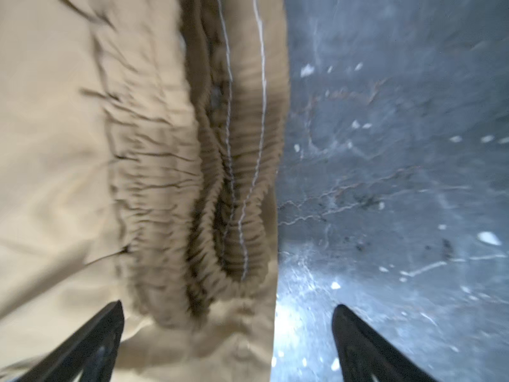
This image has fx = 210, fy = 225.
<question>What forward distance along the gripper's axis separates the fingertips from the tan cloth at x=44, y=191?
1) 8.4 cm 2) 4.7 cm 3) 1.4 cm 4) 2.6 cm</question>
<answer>2</answer>
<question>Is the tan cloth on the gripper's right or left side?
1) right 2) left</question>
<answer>2</answer>
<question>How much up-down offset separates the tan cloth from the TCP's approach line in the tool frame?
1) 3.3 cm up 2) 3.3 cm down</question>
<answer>1</answer>
